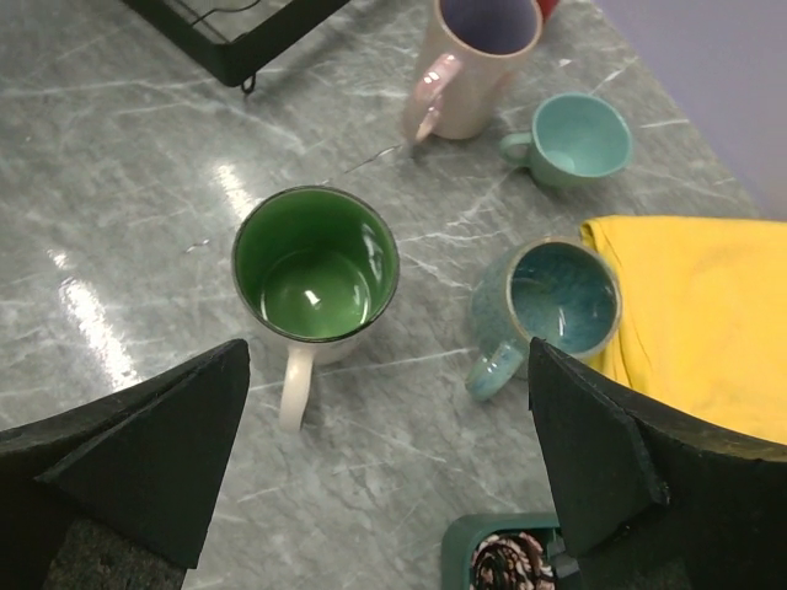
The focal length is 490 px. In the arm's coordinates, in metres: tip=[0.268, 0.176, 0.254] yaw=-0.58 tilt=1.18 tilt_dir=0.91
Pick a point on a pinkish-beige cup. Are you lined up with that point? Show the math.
Pinkish-beige cup: pixel (471, 64)
Spot straight below the gripper: (343, 405)
Offset right in the picture ≈ 0.082 m
Offset up in the picture ≈ 0.246 m
Picture right, in the arm's axes = (cos(yaw), sin(yaw)) = (cos(-0.58), sin(-0.58)) = (0.836, -0.548)
Picture up, in the arm's axes = (-sin(yaw), cos(yaw)) = (0.548, 0.836)
Move = offset right · picture right + offset up · picture up = 0.082 · (0.836, -0.548) + 0.246 · (0.548, 0.836) = (0.203, 0.161) m
Goal = tip + move = (0.268, 0.176) + (0.203, 0.161) = (0.471, 0.337) m
Distance to move = √(0.203² + 0.161²) = 0.259 m
Lined up (within 0.02 m)? 0.259 ≥ 0.02, so no
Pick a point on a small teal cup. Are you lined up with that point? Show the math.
Small teal cup: pixel (578, 141)
Spot straight below the gripper: (343, 405)
Offset right in the picture ≈ 0.213 m
Offset up in the picture ≈ 0.246 m
Picture right, in the arm's axes = (cos(yaw), sin(yaw)) = (cos(-0.58), sin(-0.58)) = (0.836, -0.548)
Picture up, in the arm's axes = (-sin(yaw), cos(yaw)) = (0.548, 0.836)
Move = offset right · picture right + offset up · picture up = 0.213 · (0.836, -0.548) + 0.246 · (0.548, 0.836) = (0.313, 0.089) m
Goal = tip + move = (0.268, 0.176) + (0.313, 0.089) = (0.581, 0.265) m
Distance to move = √(0.313² + 0.089²) = 0.325 m
Lined up (within 0.02 m)? 0.325 ≥ 0.02, so no
